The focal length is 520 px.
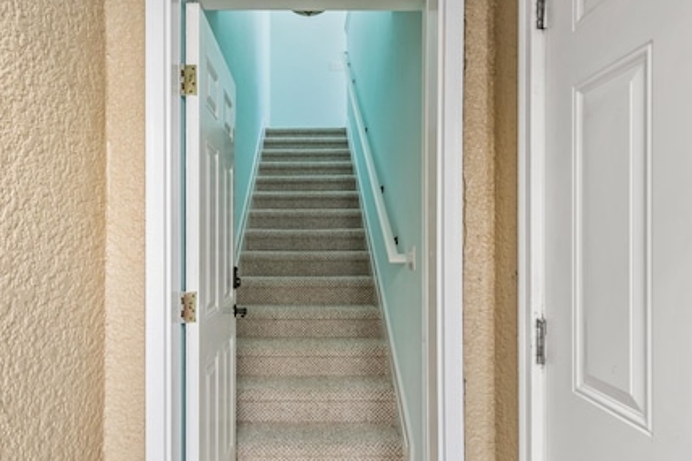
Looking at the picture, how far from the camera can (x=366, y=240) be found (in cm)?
377

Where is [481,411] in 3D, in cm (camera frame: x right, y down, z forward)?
(35, 47, 138)

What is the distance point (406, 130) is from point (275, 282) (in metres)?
1.38

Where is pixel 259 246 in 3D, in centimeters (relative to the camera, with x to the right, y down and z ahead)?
(-65, 12, 386)

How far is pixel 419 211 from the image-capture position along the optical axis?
2.20 meters

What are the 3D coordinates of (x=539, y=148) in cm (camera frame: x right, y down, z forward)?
(40, -17, 115)

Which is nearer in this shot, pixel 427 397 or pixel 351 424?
pixel 427 397

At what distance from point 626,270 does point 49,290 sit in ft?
3.44

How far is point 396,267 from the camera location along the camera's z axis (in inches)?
108

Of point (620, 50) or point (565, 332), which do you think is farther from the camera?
point (565, 332)

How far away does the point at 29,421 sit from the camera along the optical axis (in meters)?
0.91

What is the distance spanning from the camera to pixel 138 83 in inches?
52.7

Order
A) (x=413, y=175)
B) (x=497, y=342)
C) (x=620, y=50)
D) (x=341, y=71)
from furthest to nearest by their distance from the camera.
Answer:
1. (x=341, y=71)
2. (x=413, y=175)
3. (x=497, y=342)
4. (x=620, y=50)

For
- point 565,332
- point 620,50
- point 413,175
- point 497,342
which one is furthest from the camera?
point 413,175

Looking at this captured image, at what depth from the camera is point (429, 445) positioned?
146 centimetres

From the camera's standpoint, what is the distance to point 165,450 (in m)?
1.31

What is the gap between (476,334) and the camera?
1.39m

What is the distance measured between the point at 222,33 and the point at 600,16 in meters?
2.38

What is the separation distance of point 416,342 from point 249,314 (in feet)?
3.89

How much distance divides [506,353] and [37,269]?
1051mm

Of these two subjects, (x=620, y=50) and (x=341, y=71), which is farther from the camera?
(x=341, y=71)

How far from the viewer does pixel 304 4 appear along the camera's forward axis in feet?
5.21

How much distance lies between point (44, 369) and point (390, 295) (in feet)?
6.89
